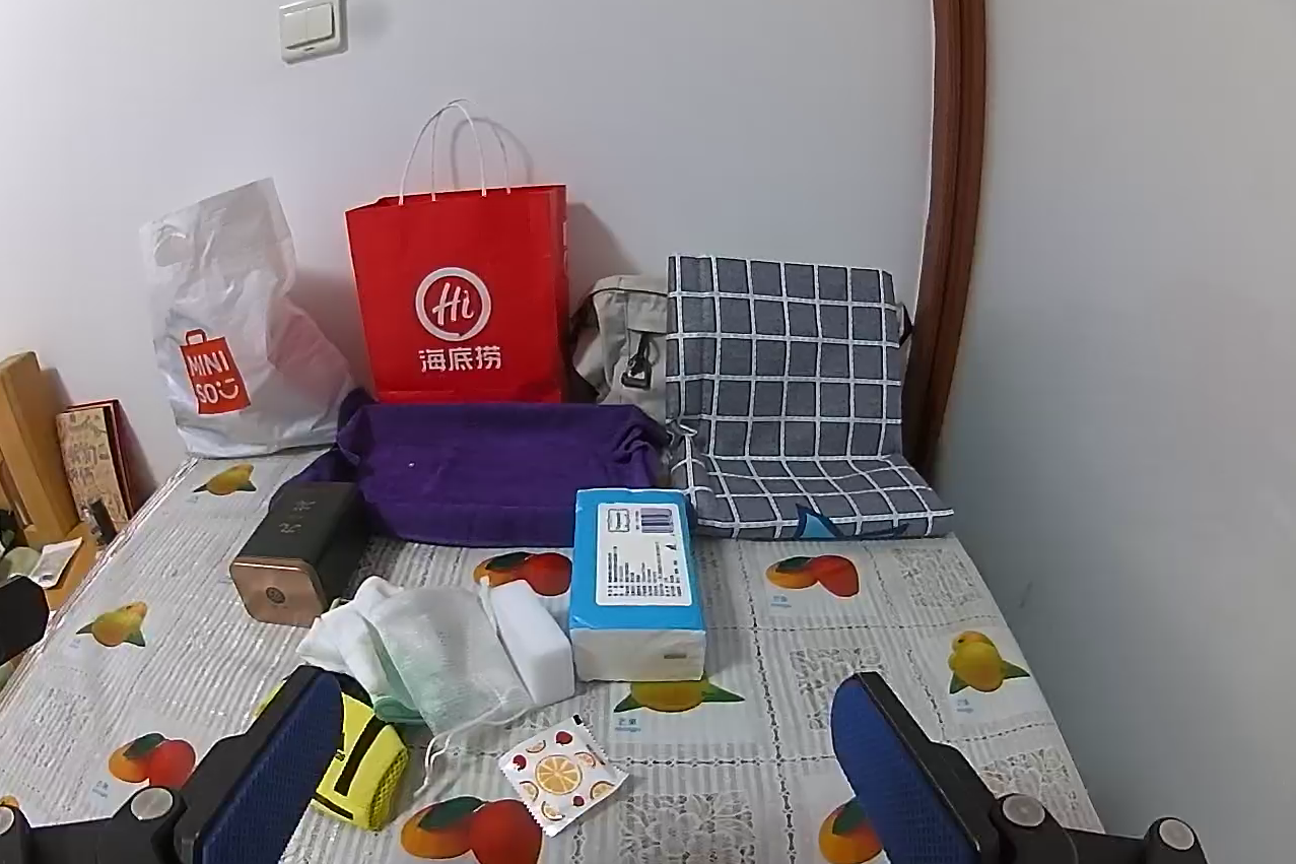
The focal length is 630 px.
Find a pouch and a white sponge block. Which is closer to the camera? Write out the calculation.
Pouch: pixel (363, 758), depth ≈ 34.0 cm
White sponge block: pixel (533, 638), depth ≈ 39.6 cm
Compare the depths: 34.0 < 39.6
Closer: pouch
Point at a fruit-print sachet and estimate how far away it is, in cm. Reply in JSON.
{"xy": [564, 776], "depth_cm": 35.6}
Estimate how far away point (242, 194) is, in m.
0.51
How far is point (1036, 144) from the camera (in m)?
0.47
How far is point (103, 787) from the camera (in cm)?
31.6
